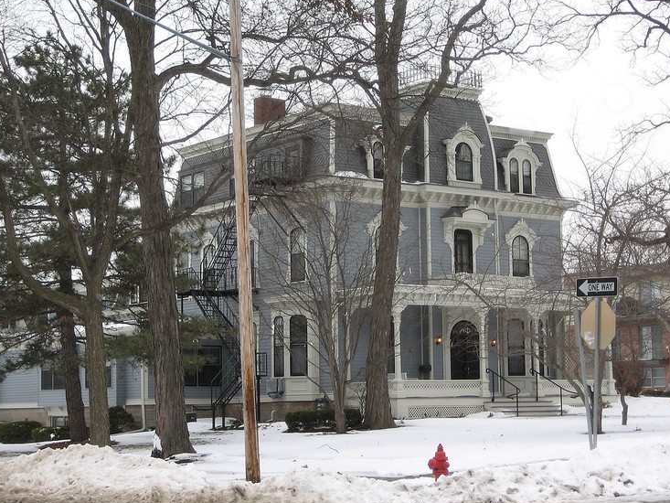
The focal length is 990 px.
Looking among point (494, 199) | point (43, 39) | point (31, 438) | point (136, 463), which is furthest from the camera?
point (494, 199)

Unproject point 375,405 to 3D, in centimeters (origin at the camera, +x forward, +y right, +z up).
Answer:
(2594, 106, -405)

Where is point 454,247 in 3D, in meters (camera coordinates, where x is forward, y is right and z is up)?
(36.37, 4.41, 0.15)

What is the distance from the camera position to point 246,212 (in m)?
13.7

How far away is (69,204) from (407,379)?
1858 centimetres

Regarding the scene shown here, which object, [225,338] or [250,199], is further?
[225,338]

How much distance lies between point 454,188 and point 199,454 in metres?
18.4

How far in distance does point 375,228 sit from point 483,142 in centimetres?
649

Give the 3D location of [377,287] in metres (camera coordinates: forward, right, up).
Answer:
(25.75, 1.10, -0.94)

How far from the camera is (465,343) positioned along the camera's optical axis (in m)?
35.5

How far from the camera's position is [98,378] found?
1748cm

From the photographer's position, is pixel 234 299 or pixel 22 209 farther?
pixel 234 299

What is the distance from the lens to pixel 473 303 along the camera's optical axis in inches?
1337

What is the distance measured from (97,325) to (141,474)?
15.5 ft

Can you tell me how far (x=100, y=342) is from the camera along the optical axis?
17637mm

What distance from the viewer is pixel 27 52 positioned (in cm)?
2068

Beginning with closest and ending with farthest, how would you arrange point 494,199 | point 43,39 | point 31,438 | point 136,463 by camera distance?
1. point 136,463
2. point 43,39
3. point 31,438
4. point 494,199

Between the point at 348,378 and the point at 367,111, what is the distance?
1206 cm

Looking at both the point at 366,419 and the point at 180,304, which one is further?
the point at 180,304

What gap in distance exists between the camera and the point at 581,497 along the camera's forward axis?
38.9 feet

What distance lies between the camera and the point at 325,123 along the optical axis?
63.4 feet

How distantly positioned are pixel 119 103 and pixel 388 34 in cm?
590

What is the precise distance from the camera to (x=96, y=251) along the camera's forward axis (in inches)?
711
